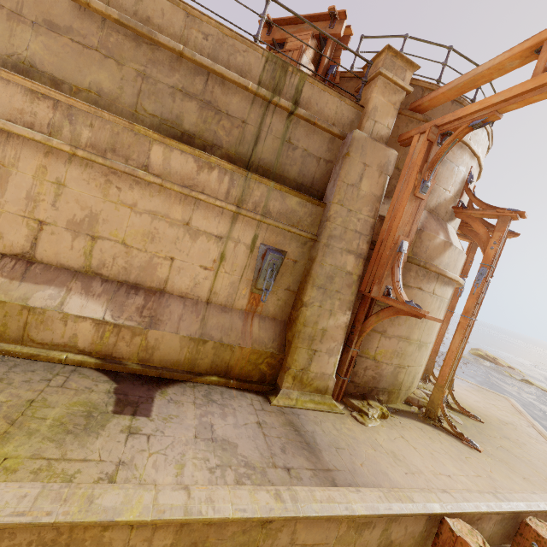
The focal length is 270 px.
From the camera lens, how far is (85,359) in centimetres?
419

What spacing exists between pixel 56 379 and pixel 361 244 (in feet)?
17.7

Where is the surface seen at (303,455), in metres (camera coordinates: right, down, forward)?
(0.42, 2.54, 3.81)

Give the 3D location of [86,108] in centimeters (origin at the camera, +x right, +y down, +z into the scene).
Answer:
(-278, -245, 408)

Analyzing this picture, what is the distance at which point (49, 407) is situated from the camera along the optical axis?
325cm

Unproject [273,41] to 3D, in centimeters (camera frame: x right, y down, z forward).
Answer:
(-1, -574, 676)

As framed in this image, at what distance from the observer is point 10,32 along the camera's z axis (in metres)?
3.86

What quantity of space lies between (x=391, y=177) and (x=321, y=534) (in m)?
6.26

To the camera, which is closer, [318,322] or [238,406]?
[238,406]

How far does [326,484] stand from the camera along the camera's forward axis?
11.3 ft

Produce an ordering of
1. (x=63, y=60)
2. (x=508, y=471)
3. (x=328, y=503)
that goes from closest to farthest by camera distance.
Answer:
1. (x=328, y=503)
2. (x=63, y=60)
3. (x=508, y=471)

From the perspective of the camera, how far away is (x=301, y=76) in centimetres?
509

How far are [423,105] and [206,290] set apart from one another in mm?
5779

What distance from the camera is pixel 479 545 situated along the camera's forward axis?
10.9 feet

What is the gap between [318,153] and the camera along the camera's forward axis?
5449mm

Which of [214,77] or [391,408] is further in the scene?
[391,408]

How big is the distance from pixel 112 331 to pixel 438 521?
17.6 feet

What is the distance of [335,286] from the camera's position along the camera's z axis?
17.4ft

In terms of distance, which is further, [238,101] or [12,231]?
[238,101]

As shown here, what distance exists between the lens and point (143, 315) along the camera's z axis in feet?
14.9

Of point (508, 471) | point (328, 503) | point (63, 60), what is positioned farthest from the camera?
point (508, 471)

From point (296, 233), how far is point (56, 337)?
13.9 ft

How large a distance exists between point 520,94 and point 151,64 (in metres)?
5.50
